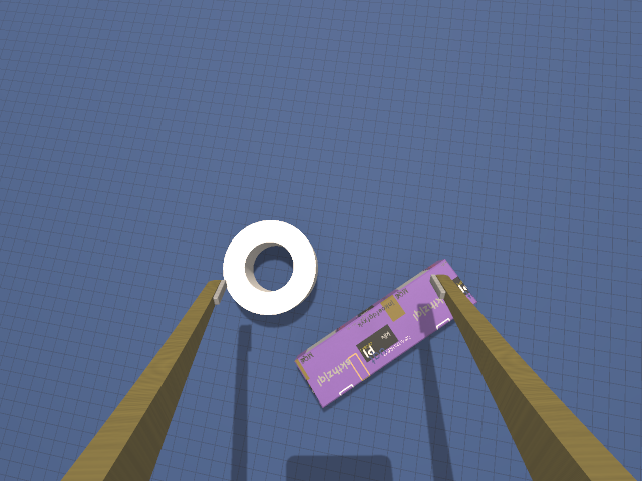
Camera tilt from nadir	9 deg
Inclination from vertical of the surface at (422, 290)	90 deg
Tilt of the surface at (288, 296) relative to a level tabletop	0 deg
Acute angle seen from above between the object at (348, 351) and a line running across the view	33 deg
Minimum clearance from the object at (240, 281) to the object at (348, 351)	1.1 inches
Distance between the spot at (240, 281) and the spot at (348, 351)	3.2 inches
